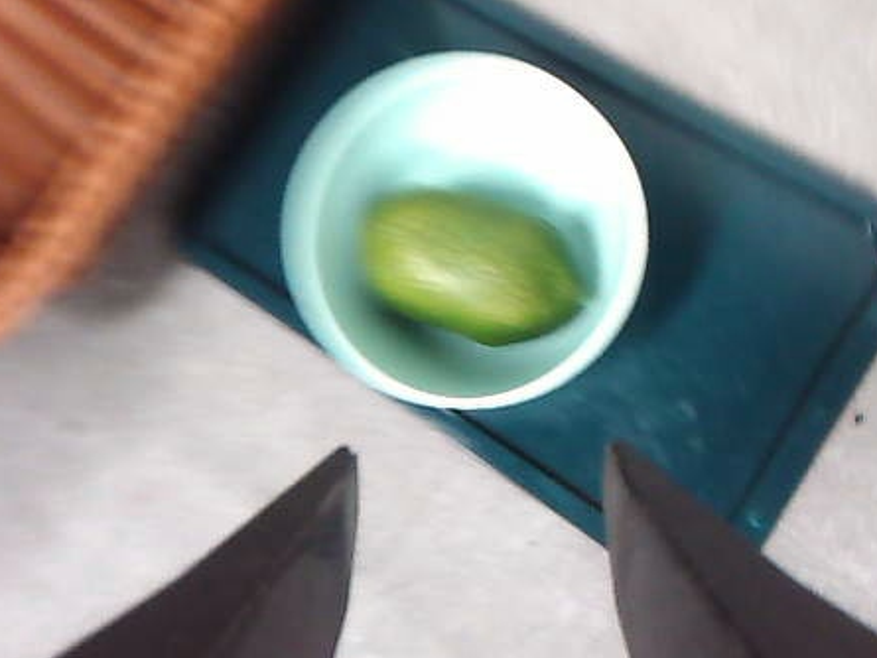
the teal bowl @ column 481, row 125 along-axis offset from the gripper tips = 22 centimetres
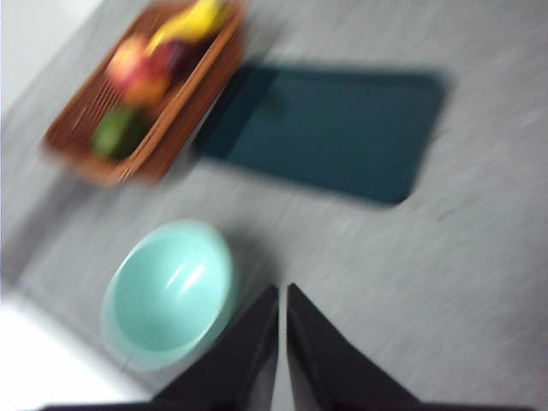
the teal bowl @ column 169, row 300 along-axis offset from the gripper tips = 22 centimetres
